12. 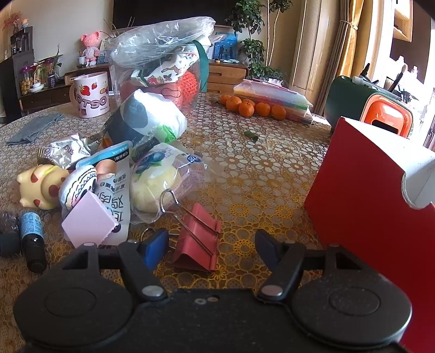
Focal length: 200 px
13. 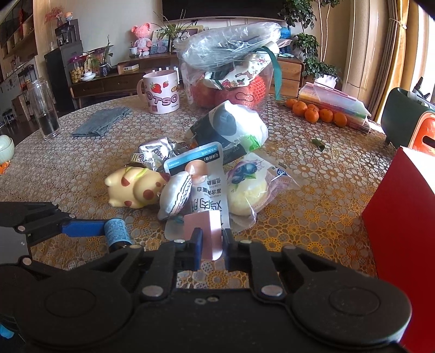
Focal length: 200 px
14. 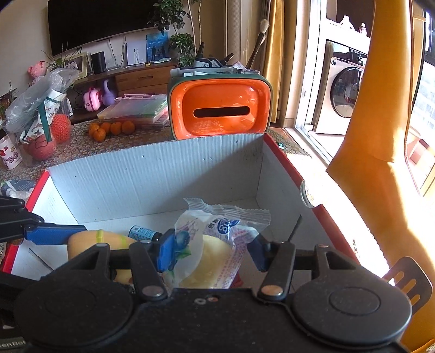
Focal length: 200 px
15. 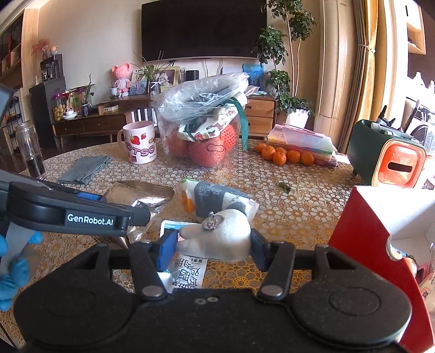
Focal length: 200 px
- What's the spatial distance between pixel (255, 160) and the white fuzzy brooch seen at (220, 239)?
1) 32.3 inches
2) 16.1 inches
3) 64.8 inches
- 2
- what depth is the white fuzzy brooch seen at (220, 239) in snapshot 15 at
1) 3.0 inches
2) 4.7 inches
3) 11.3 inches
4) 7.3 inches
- 2
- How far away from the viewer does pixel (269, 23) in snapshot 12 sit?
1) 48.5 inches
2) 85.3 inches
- 1
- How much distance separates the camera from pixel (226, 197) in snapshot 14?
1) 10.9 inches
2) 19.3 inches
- 1
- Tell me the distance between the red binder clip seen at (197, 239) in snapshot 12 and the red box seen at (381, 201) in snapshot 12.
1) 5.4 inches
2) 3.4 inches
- 1
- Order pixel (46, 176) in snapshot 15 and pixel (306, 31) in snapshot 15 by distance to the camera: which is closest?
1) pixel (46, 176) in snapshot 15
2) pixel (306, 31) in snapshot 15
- 1
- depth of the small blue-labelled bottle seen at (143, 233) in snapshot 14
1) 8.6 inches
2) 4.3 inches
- 1
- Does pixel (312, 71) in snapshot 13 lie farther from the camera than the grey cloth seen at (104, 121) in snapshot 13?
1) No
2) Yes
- 2
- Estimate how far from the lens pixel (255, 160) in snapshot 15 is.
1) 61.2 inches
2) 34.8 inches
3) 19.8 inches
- 3
